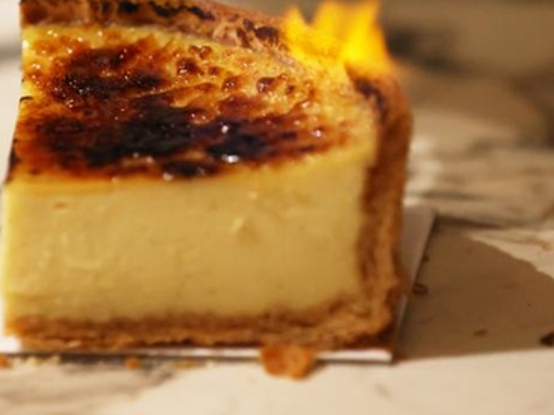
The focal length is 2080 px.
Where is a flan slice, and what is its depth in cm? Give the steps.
Position in the image: (199, 177)
Opposite edges: (11, 153), (398, 211)
Apparent size = sqrt((398 - 11)**2 + (211 - 153)**2) = 391 px
True size ~ 8.5 cm
Depth = focal length * true size / apparent size = 2080 * 8.5 / 391 = 45.2 cm
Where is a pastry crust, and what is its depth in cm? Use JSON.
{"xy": [376, 190], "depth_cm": 44.9}
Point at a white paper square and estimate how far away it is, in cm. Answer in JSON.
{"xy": [11, 346], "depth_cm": 45.3}
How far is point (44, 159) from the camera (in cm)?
45.2
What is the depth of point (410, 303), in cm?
47.2
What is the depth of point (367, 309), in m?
0.450
